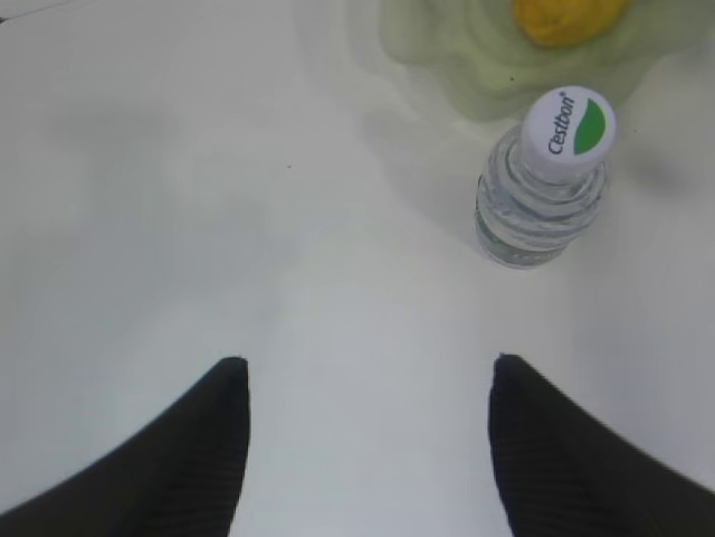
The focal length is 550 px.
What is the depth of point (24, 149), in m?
0.462
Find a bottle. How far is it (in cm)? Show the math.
Position in the image: (543, 185)
Edge pixels: (492, 152), (599, 200)
Size in the image = √((599 − 492)² + (200 − 152)²) = 117 px
Actual size ≈ 5.1 cm
Distance from the camera = focal length × actual size ÷ size in the image = 550 × 5.1 ÷ 117 = 24.0 cm
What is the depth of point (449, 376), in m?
0.365
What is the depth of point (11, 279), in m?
0.443
